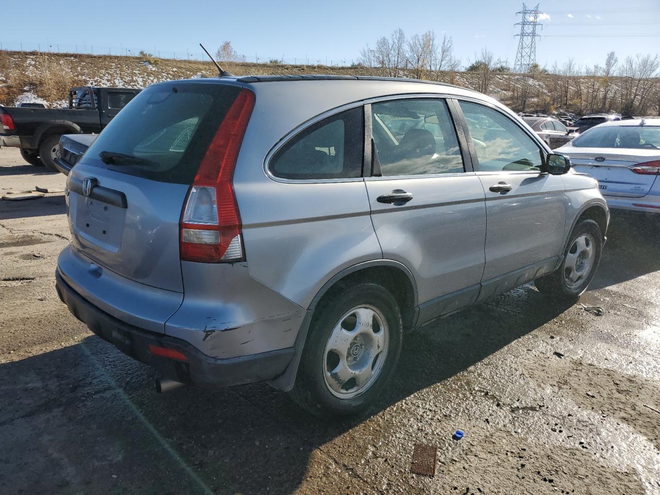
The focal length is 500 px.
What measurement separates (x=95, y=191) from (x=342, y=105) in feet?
4.53

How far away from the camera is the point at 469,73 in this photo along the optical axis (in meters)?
61.0

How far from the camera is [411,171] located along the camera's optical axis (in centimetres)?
300

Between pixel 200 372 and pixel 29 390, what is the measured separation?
4.85 feet

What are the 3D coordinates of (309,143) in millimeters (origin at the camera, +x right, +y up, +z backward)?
(-102, 523, -2523)

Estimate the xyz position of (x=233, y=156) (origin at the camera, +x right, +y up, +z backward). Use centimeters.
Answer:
(-43, 41, -225)

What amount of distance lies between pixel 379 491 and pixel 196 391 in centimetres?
132

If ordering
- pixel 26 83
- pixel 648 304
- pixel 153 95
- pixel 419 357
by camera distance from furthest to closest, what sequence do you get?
pixel 26 83 > pixel 648 304 > pixel 419 357 > pixel 153 95

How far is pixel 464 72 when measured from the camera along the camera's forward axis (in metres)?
60.7

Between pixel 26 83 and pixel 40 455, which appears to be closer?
pixel 40 455

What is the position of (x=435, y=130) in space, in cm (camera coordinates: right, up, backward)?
(69, 77, -328)

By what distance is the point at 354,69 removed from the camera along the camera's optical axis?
193 ft

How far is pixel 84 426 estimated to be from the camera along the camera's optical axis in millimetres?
2697

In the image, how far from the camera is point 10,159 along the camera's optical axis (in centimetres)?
1420

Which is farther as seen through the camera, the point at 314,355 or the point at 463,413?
the point at 463,413

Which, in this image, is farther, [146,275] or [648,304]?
[648,304]

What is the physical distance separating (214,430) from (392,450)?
0.97m

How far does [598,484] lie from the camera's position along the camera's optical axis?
8.09 ft

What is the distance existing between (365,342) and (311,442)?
2.04 feet

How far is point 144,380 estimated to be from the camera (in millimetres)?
3176

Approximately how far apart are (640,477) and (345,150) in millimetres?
2241

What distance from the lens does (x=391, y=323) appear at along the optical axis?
298 cm

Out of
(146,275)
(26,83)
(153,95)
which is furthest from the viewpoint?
(26,83)
